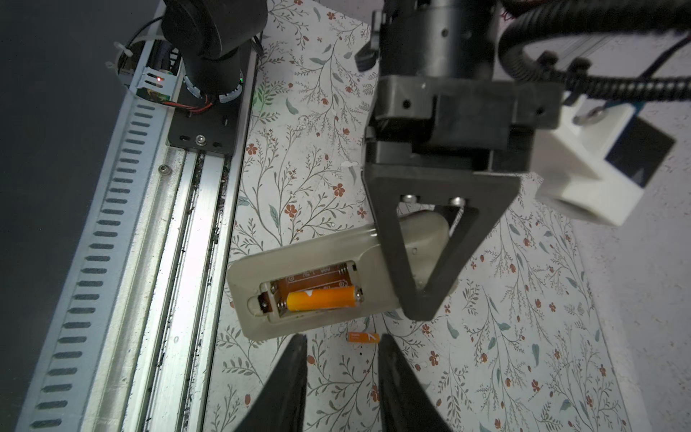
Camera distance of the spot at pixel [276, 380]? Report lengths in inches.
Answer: 2.7 inches.
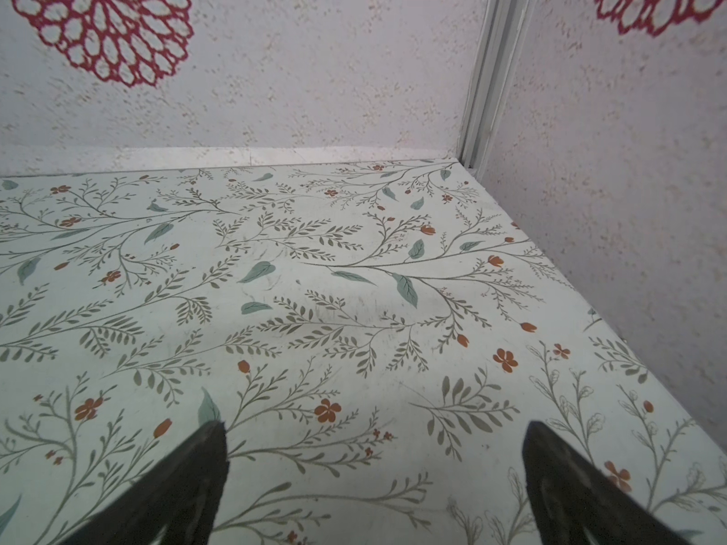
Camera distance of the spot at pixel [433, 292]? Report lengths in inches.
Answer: 10.3 inches.
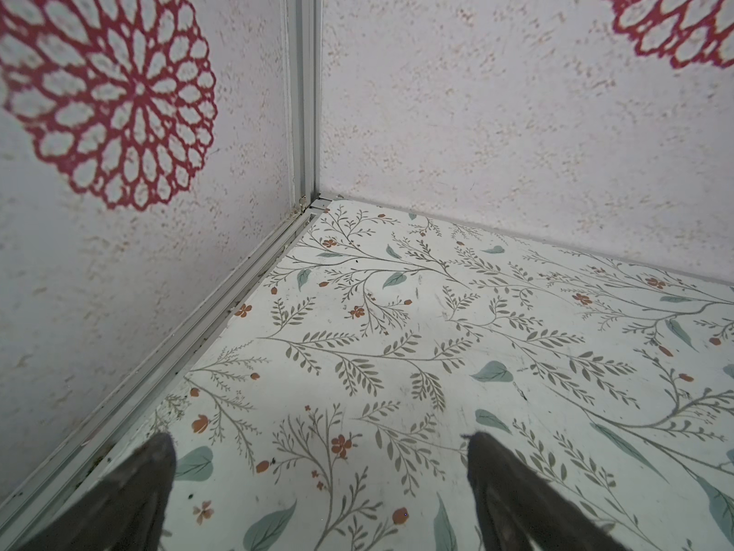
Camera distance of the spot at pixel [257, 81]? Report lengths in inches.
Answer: 13.5 inches.
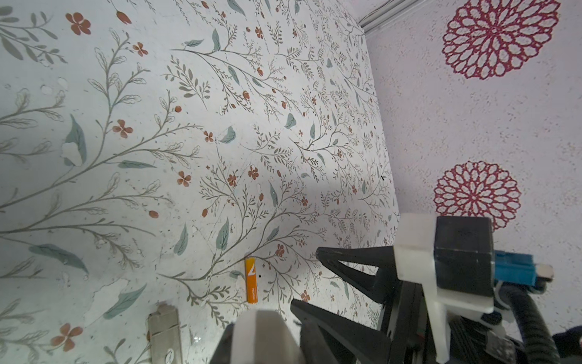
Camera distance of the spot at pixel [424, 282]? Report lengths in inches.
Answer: 6.0 inches.
